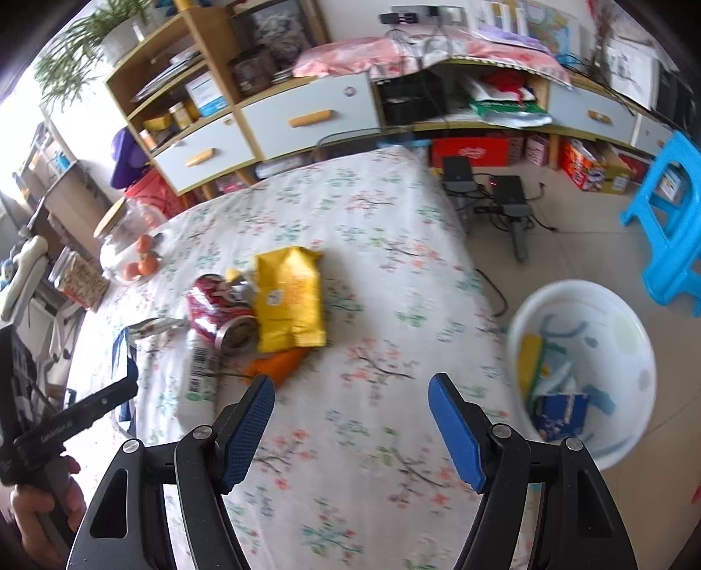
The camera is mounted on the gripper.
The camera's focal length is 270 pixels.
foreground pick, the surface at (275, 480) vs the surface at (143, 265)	the surface at (275, 480)
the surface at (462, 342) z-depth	0.200 m
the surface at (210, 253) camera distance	0.340 m
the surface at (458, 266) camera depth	0.238 m
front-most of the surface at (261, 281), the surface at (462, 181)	the surface at (261, 281)
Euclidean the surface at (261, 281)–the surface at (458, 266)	0.194 m
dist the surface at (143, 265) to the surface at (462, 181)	0.731 m
